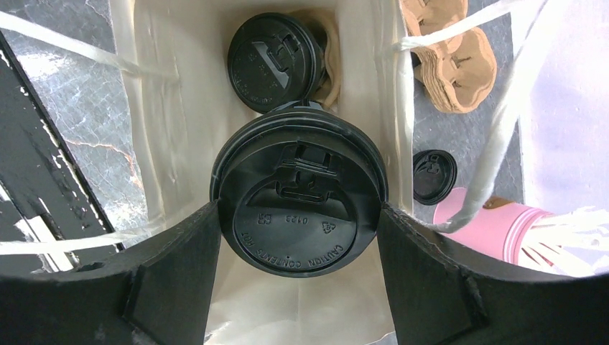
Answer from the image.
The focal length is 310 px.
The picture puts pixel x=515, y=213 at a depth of 18 in.
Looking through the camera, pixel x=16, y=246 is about 13 in away.
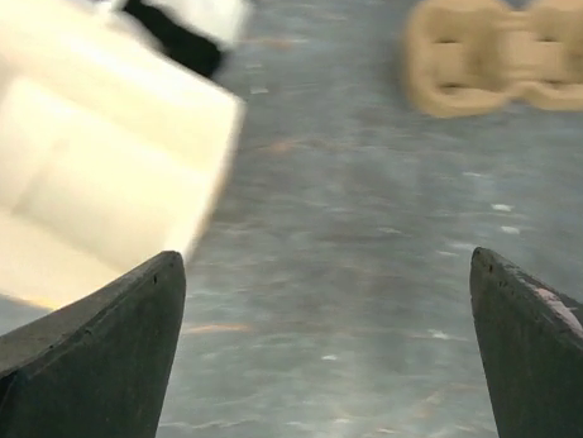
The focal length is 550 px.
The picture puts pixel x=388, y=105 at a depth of 21 in.
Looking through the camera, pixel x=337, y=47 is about 21 in away.
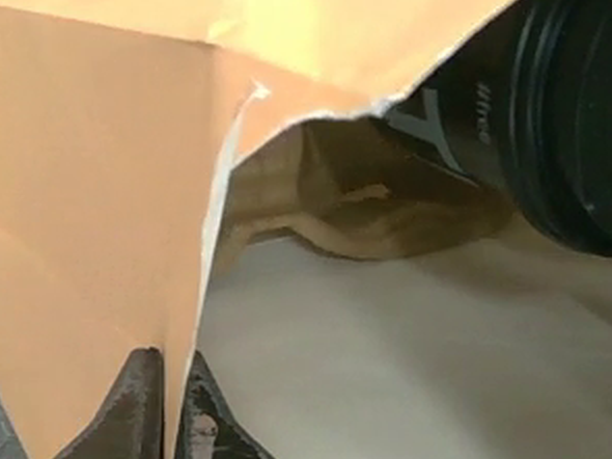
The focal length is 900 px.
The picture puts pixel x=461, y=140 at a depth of 9 in.
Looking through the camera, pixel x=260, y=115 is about 4 in away.
